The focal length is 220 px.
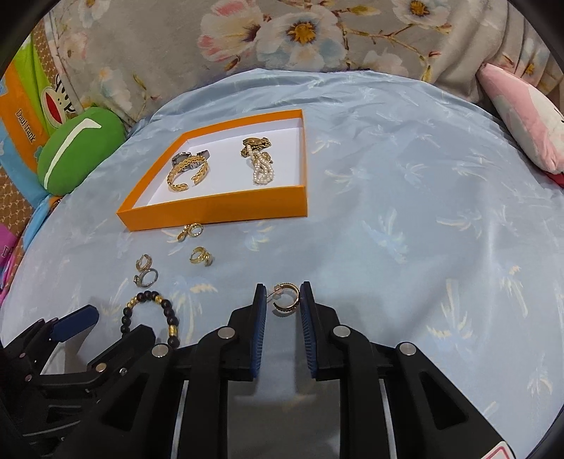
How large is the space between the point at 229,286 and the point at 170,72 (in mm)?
627

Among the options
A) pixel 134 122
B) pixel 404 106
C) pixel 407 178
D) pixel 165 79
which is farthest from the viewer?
pixel 134 122

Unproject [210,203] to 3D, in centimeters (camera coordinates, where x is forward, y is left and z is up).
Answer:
(17.7, 6.2, 2.9)

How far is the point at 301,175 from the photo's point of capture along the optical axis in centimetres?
22.4

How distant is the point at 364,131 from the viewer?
264mm

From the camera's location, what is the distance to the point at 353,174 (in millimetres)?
206

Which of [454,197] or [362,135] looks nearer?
[454,197]

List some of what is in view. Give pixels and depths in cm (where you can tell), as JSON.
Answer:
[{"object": "small gold hoop earring", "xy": [287, 300]}, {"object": "blue cloth", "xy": [423, 212], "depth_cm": 16.5}]

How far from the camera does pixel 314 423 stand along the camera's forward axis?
83 mm

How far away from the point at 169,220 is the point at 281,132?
21.3 cm

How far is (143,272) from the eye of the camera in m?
0.17

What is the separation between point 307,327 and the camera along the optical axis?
9.1 centimetres

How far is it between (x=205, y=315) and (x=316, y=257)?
88 mm

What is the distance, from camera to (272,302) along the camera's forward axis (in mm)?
136

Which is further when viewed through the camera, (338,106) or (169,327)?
(338,106)

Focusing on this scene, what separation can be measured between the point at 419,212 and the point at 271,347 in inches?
6.38

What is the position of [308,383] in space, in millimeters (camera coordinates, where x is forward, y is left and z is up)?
(99, -13, -79)

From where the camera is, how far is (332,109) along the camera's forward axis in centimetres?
34.1
